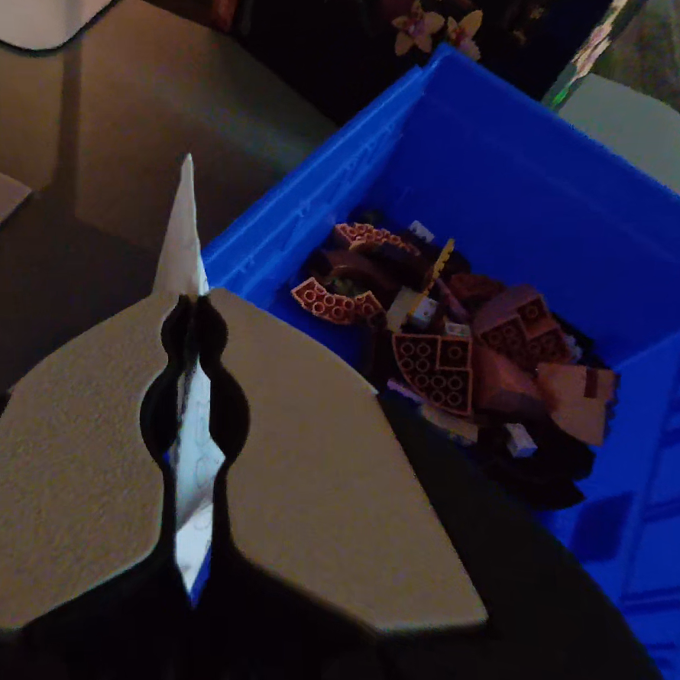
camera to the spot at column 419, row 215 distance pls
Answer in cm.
41.0 centimeters.
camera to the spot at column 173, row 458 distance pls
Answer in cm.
13.6 centimeters.
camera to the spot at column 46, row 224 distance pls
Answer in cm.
32.6 centimeters.
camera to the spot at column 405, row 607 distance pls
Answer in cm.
6.8 centimeters.
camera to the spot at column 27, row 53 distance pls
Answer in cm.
40.0 centimeters.
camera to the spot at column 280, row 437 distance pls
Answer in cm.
8.7 centimeters.
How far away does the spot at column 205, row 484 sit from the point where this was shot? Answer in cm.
15.4 centimeters.
